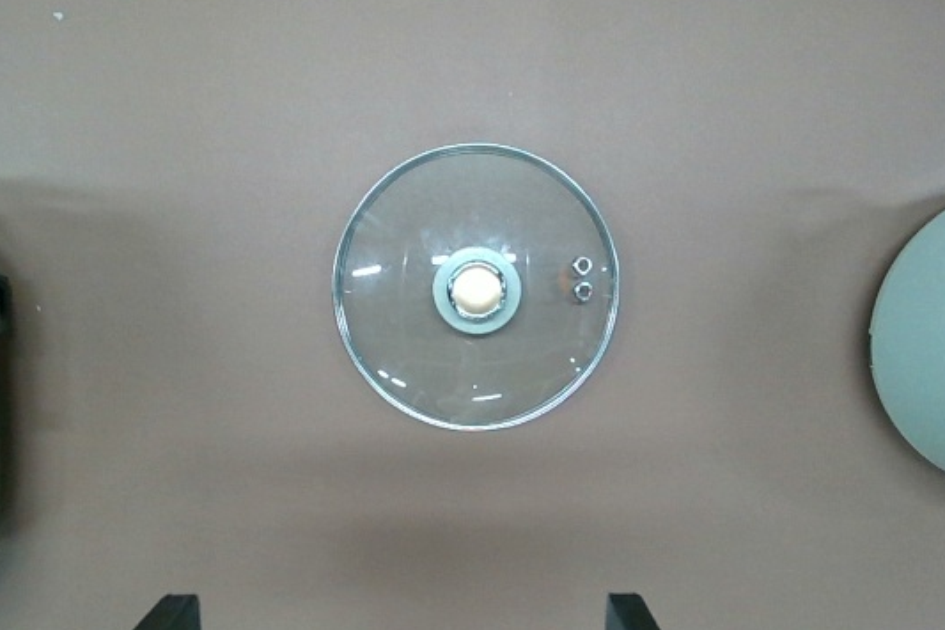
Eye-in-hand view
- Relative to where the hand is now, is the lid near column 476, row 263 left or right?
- right
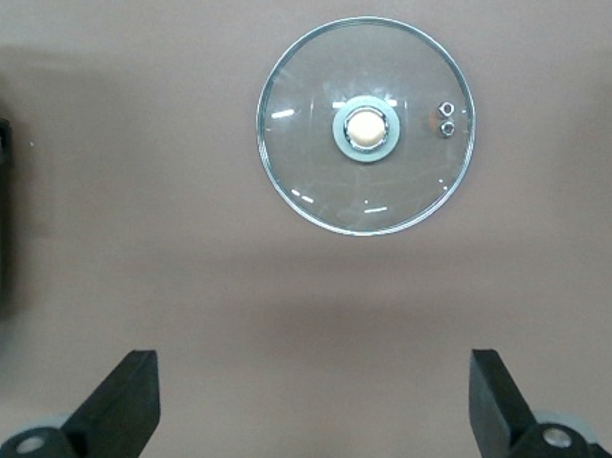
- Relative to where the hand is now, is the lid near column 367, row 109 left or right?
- right
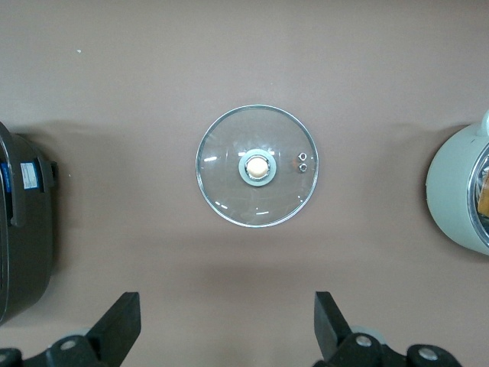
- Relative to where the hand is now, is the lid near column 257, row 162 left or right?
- right
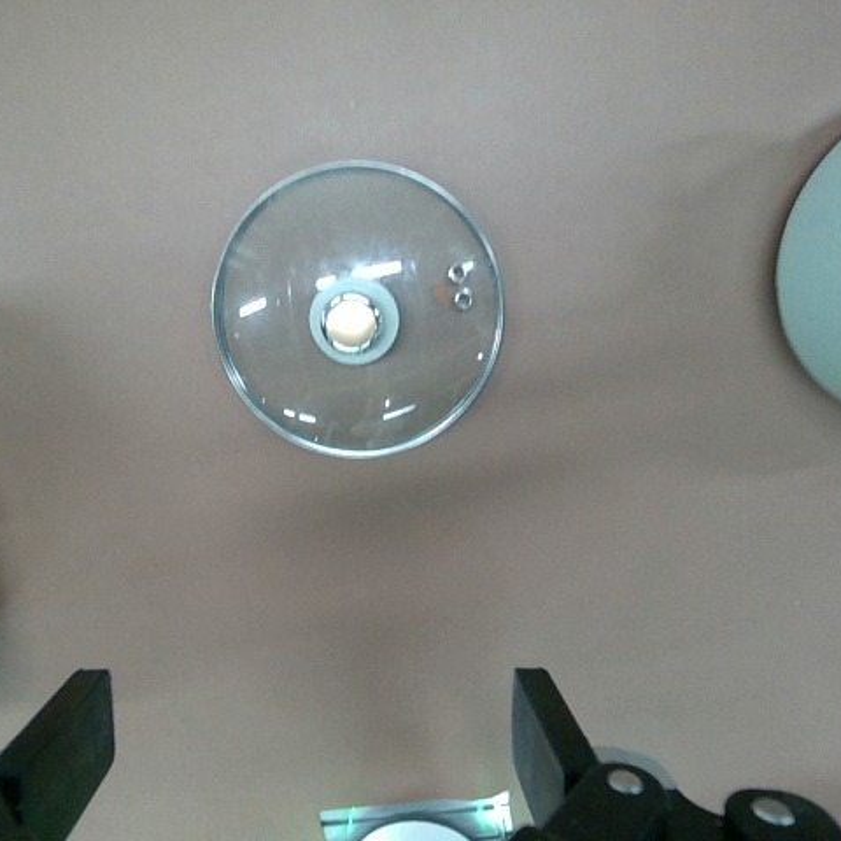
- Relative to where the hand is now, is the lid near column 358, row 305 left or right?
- right
